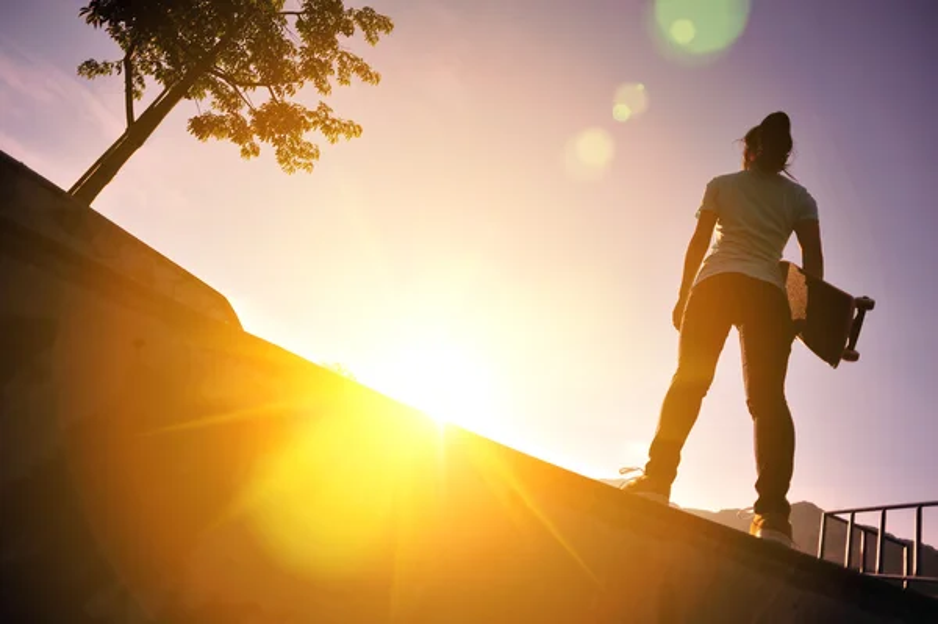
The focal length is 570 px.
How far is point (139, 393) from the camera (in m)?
1.133
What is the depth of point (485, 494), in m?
1.326
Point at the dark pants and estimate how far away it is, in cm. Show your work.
Location: (758, 377)
Edge pixels: (730, 274), (755, 512)
Apparent span = sqrt((755 - 730)^2 + (512 - 274)^2) = 239 px
Real span: about 86.0 cm
Distance from the camera = focal length * real span / apparent span = 570 * 86.0 / 239 = 205.1 cm
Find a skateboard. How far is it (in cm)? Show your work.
Location: (824, 315)
Edge pixels: (782, 261), (859, 358)
Apparent span = sqrt((859 - 782)^2 + (358 - 261)^2) = 124 px
Real span: about 47.1 cm
Distance from the camera = focal length * real span / apparent span = 570 * 47.1 / 124 = 216.5 cm
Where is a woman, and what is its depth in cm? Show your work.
Location: (741, 307)
Edge pixels: (751, 532), (773, 113)
Apparent span = sqrt((773 - 751)^2 + (532 - 113)^2) = 420 px
Real span: about 156.5 cm
Distance from the camera = focal length * real span / apparent span = 570 * 156.5 / 420 = 212.4 cm
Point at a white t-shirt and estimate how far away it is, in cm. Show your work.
Location: (754, 222)
Edge pixels: (699, 282), (782, 175)
Apparent span = sqrt((782 - 699)^2 + (282 - 175)^2) = 135 px
Real span: about 53.0 cm
Distance from the camera = focal length * real span / apparent span = 570 * 53.0 / 135 = 223.8 cm
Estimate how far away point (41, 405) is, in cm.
105.5
